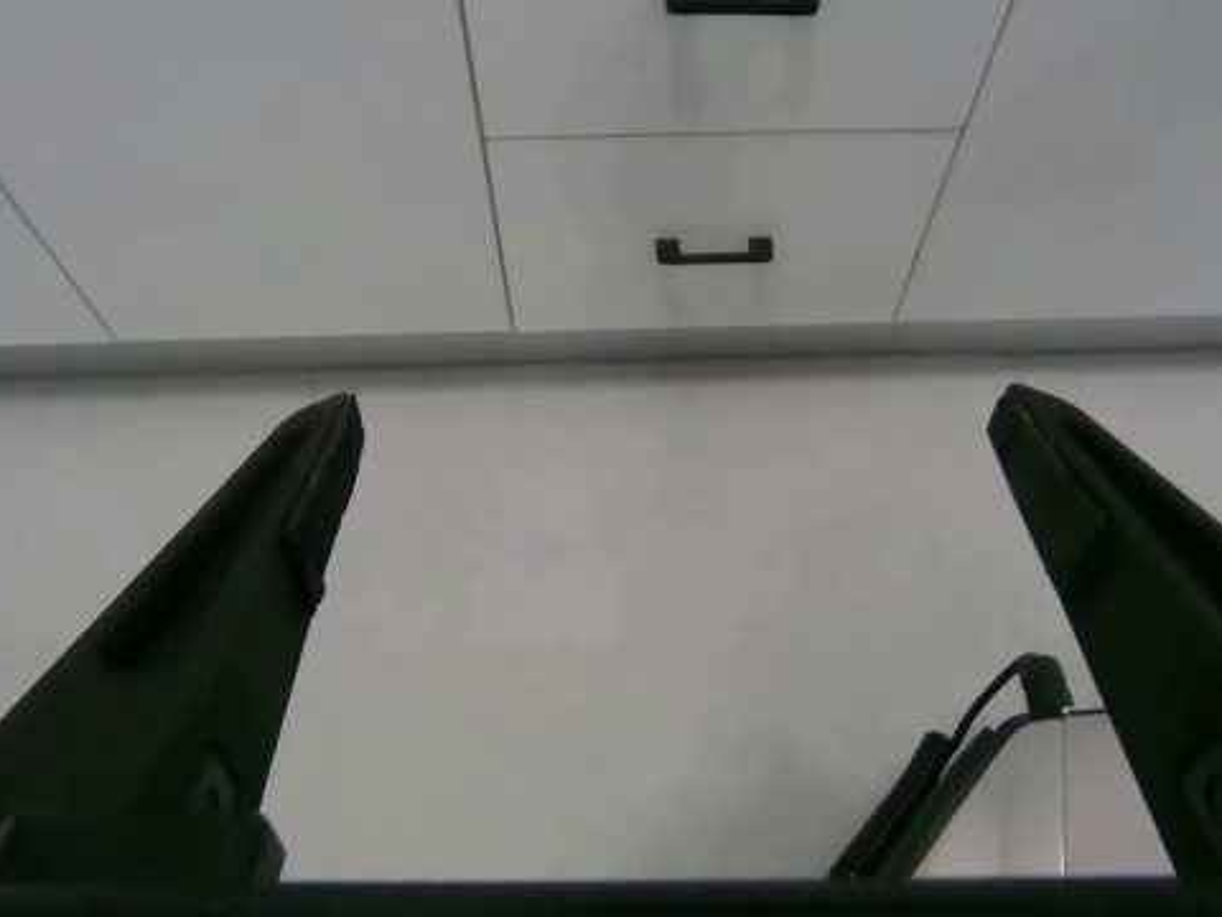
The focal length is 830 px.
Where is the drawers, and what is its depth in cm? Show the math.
Location: (574, 230)
Edges: (501, 235), (919, 228)
Apparent size = √((919 - 501)² + (235 - 228)²) = 418 px
Real size ≈ 34.3 cm
Depth = focal length · real size / apparent size = 830 · 34.3 / 418 = 68.1 cm
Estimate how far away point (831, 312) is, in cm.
74.5
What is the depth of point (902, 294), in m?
0.730
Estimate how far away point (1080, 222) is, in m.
0.677
